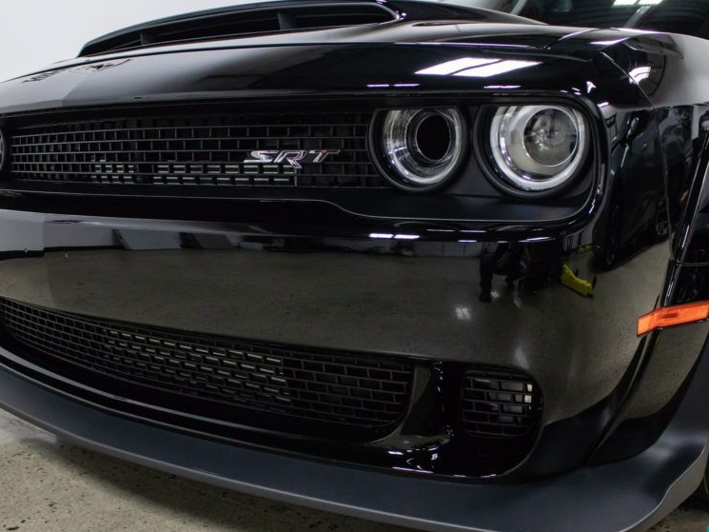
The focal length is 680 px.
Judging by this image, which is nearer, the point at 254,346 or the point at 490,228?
the point at 490,228

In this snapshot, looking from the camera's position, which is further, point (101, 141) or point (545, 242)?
point (101, 141)

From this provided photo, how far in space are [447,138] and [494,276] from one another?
0.72 feet

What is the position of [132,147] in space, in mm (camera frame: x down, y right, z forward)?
(-193, -362, 1110)

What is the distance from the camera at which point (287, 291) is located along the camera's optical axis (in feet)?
3.01

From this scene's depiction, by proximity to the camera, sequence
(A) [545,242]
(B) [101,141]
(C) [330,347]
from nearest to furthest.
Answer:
(A) [545,242]
(C) [330,347]
(B) [101,141]

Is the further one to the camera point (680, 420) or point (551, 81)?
point (680, 420)

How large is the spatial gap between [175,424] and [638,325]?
72 centimetres

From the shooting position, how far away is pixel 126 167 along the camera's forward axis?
1.13 m

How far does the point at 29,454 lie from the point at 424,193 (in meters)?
1.14

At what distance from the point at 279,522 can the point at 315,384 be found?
33 cm

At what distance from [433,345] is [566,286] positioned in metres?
0.18

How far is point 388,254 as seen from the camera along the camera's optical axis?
839mm

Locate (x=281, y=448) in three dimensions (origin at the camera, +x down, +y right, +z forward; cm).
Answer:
(27, -11, 103)

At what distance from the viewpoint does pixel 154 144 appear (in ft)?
3.55

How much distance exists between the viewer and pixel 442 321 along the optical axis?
841 millimetres

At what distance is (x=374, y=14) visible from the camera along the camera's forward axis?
1231mm

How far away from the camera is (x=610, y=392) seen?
2.95ft

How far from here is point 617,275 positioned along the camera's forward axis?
82cm

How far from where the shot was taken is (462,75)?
2.73ft

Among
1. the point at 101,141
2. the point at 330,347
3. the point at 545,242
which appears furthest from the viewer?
the point at 101,141

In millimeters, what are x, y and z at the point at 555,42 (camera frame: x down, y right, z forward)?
(-293, 263, 884)

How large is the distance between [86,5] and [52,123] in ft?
7.93
